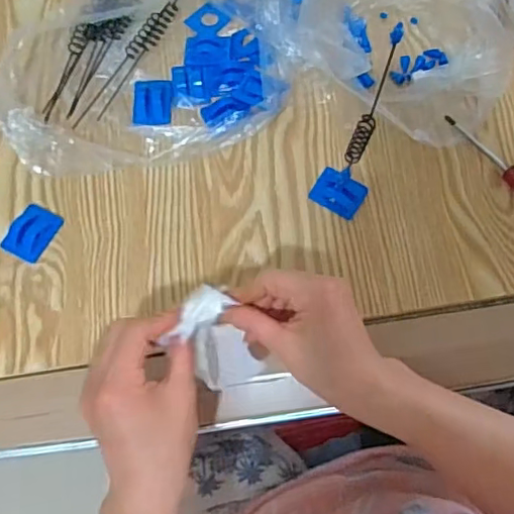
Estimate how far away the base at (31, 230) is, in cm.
48.2
